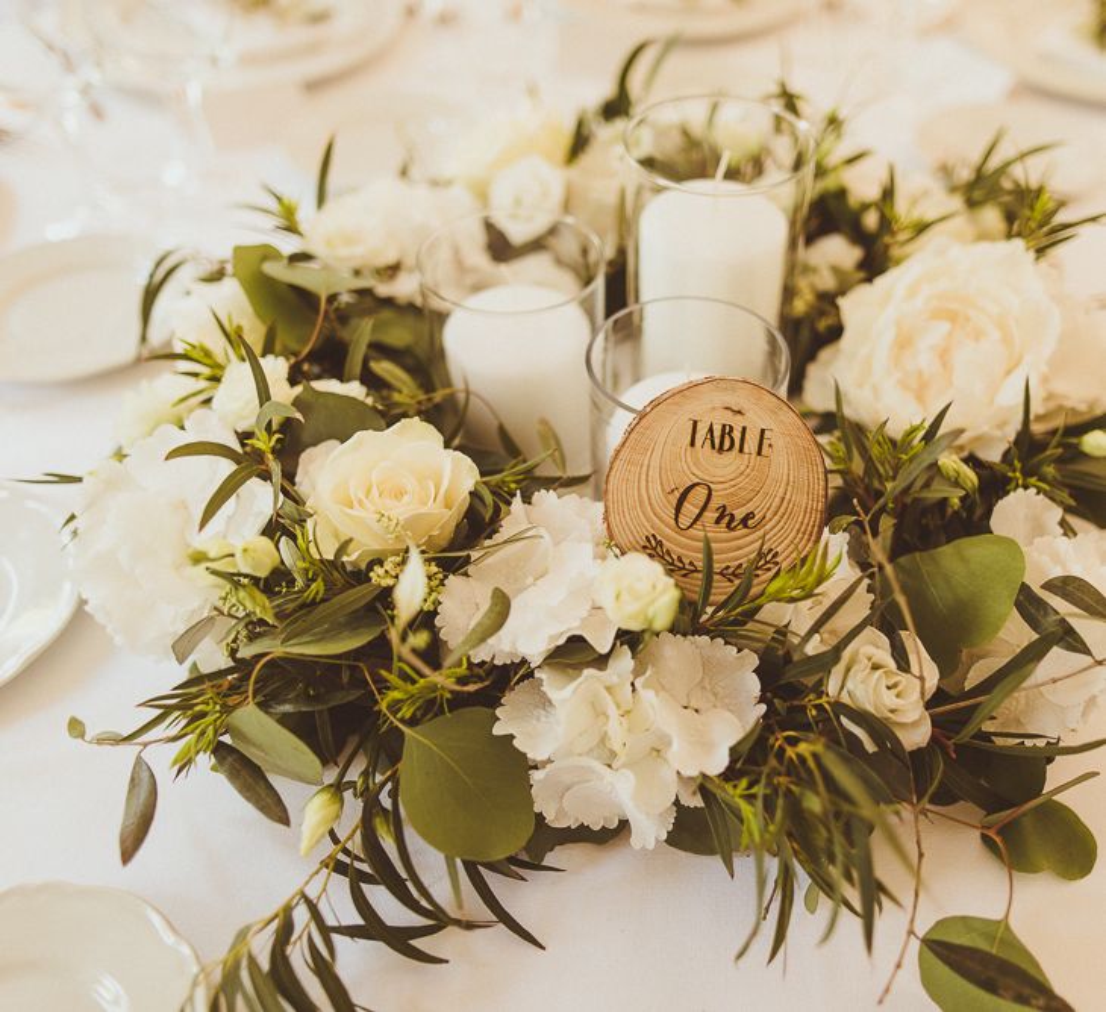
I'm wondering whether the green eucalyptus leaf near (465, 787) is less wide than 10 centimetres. yes
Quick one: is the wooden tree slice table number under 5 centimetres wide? no
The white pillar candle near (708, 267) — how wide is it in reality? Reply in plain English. The breadth of the white pillar candle near (708, 267) is about 7.7 centimetres.
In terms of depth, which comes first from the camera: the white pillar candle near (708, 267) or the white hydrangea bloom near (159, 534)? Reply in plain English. In this photo, of the white pillar candle near (708, 267) and the white hydrangea bloom near (159, 534), the one closer to the camera is the white hydrangea bloom.
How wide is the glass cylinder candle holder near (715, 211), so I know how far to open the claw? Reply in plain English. From the image, the width of the glass cylinder candle holder near (715, 211) is estimated at 9.2 centimetres.
